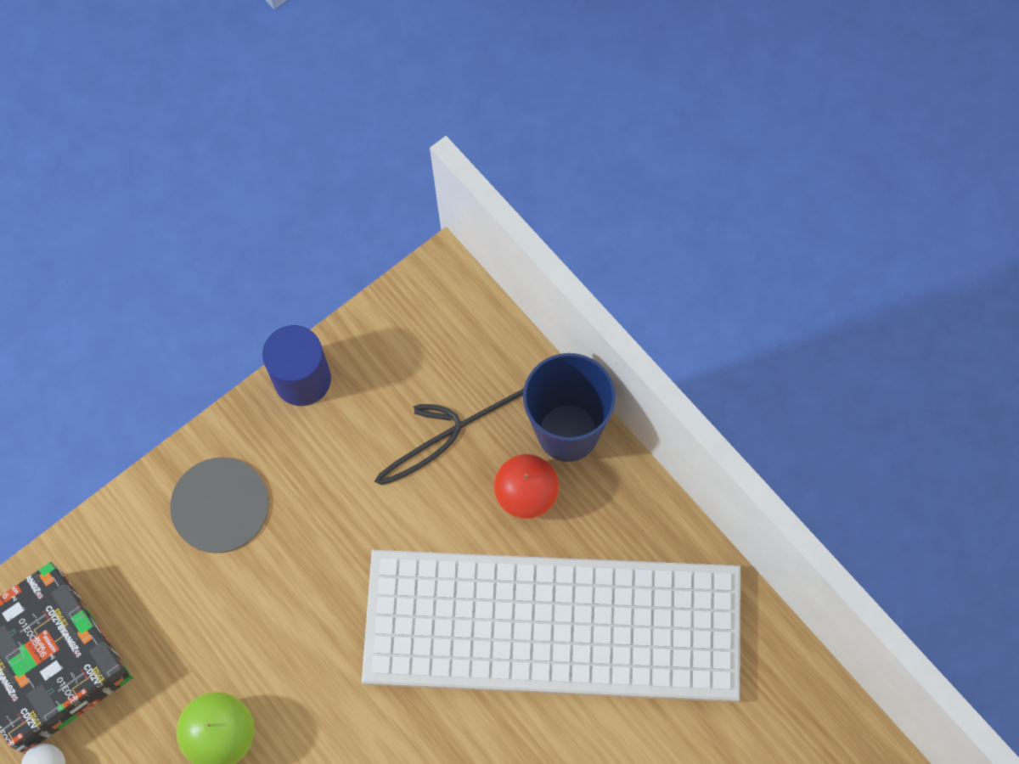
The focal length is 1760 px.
Checking: how far is the coaster @ <219, 505> from my camera right now (cm)? 174cm
How far apart, point to point, are the cylinder @ <296, 365> and the spot at pixel <0, 549> (cm)? 109cm
How far would I have to move to get from the coaster @ <219, 505> to the spot at pixel <810, 718> in a straight line (cm)? 61cm
What distance is the spot at pixel <0, 549> from the camera at (cm)? 261cm
Roughly how much farther back than the spot at pixel <633, 666> is the spot at pixel <5, 549> (cm)? 94cm
Which of the spot at pixel <207, 70> or the cylinder @ <296, 365> is the shorter distance from the camera? The cylinder @ <296, 365>
The spot at pixel <810, 718> is how far from the camera (cm)? 166cm
